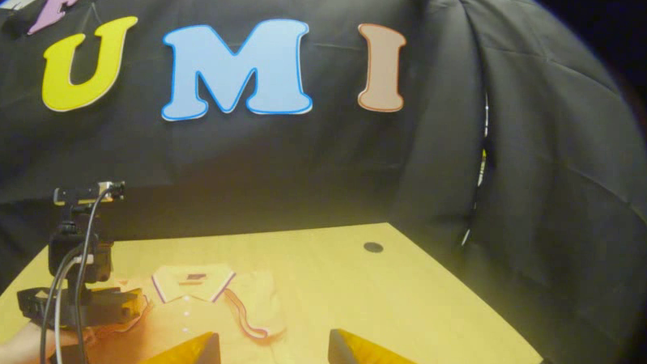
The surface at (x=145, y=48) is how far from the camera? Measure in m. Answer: Approx. 0.452 meters.
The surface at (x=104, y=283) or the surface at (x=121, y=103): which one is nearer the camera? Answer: The surface at (x=104, y=283).
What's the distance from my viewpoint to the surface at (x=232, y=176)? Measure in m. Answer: Approx. 0.601 meters.
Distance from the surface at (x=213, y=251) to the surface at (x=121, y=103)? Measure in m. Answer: Approx. 0.487 meters.
